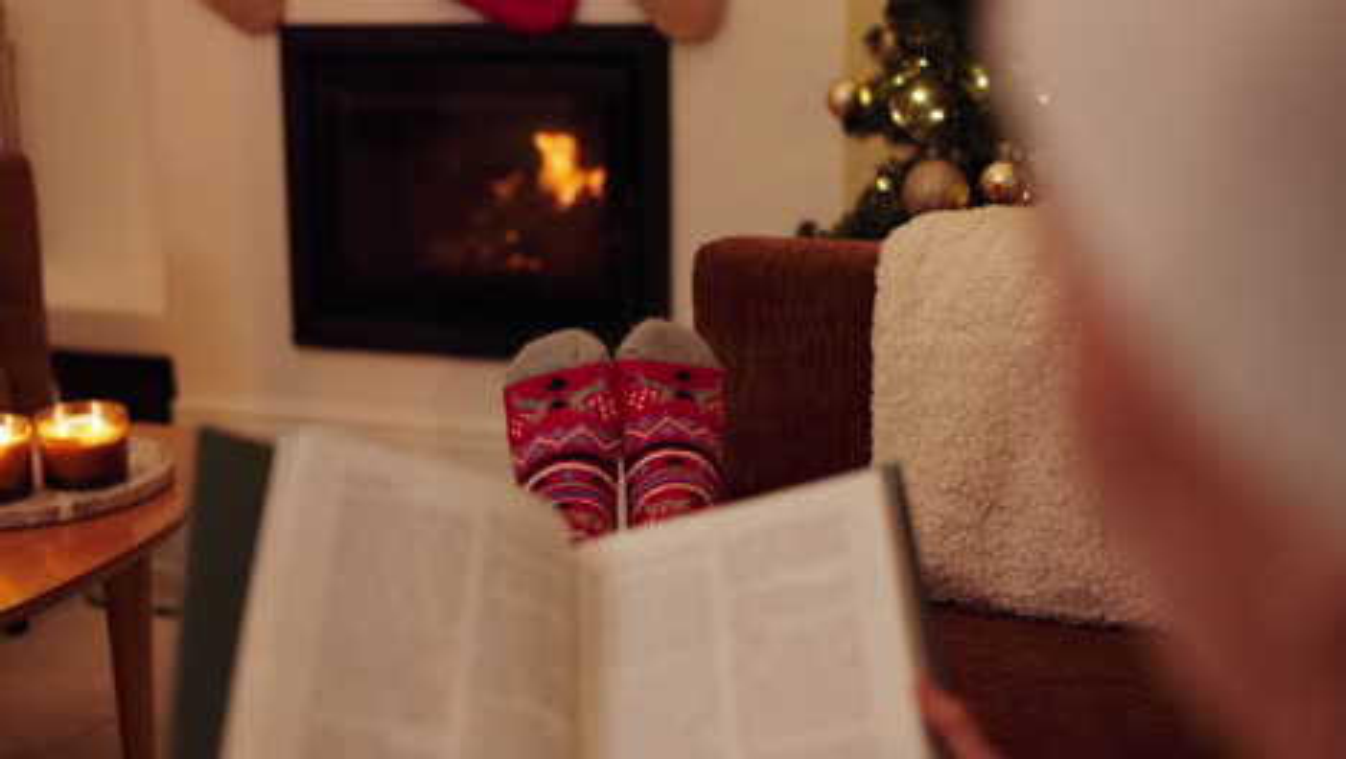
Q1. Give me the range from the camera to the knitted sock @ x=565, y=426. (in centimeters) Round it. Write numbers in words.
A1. Two hundred fifteen centimetres.

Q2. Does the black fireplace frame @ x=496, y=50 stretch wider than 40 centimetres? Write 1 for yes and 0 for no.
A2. 1

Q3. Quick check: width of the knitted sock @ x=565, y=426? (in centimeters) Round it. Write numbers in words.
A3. Twelve centimetres.

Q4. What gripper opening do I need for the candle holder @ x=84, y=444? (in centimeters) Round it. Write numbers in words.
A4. Nine centimetres.

